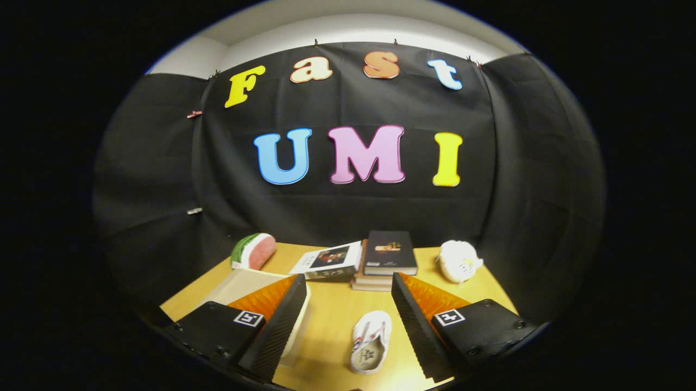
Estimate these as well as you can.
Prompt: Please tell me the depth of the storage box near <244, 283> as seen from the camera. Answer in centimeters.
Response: 34.4 cm.

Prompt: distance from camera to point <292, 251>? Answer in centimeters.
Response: 83.5 cm.

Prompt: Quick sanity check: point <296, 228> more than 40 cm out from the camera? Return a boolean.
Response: True

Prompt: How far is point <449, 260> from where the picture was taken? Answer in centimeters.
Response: 51.6 cm.

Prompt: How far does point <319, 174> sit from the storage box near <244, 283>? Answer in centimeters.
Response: 67.2 cm.

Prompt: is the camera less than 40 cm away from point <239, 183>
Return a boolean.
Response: False

